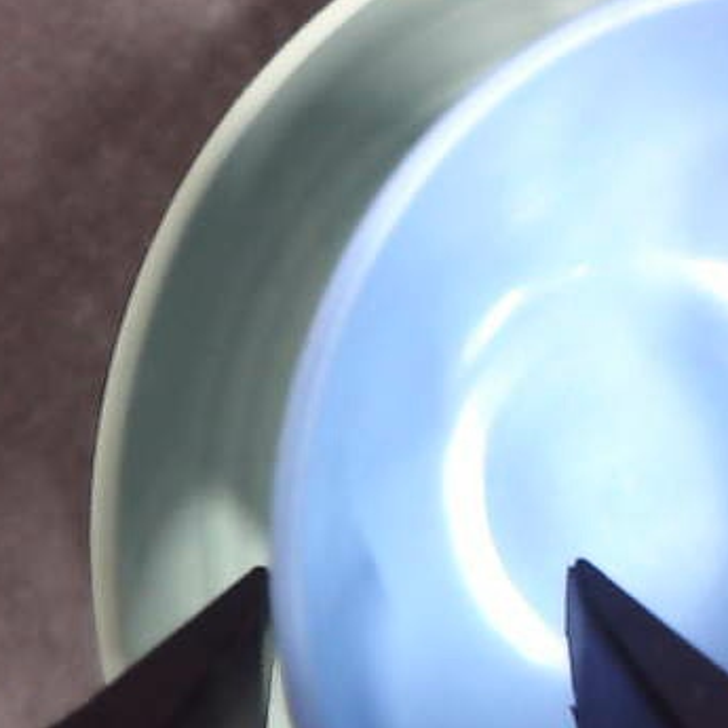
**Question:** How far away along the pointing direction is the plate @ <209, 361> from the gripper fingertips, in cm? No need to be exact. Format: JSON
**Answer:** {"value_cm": 3}

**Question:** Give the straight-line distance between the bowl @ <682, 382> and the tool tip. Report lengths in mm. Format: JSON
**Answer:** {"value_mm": 67}

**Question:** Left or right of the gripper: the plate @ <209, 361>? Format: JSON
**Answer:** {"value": "left"}

